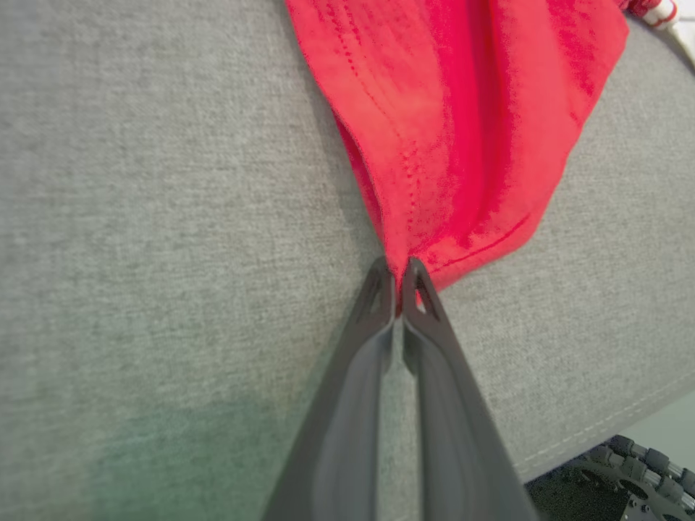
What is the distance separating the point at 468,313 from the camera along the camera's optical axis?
11.0 cm

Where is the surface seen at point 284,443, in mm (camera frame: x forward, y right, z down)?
(89, -15, 45)

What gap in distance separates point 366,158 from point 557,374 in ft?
0.325

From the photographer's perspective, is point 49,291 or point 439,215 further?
point 439,215

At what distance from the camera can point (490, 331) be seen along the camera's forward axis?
112 mm

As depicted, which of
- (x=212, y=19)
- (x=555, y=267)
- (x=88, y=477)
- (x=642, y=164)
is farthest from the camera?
(x=642, y=164)

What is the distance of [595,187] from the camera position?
13.7 centimetres

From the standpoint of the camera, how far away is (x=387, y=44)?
112mm

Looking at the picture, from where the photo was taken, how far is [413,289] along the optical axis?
91mm

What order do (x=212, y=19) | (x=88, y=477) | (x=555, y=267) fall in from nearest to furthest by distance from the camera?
1. (x=88, y=477)
2. (x=212, y=19)
3. (x=555, y=267)

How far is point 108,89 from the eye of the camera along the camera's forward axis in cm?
9.2

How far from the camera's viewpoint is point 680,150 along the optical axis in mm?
164

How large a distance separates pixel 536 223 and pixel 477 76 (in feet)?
0.193

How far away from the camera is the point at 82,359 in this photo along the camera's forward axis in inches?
3.18

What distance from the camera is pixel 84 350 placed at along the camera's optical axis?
8.1 centimetres

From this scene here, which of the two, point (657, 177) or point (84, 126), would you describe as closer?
point (84, 126)

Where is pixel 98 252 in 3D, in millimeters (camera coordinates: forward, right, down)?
(85, -57, -2)

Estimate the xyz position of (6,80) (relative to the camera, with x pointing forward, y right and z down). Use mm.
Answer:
(86, -81, -43)

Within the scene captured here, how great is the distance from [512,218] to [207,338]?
0.098 meters

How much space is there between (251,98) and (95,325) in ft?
0.228

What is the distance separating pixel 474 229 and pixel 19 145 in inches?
4.82

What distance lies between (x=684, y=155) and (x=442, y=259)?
0.557ft
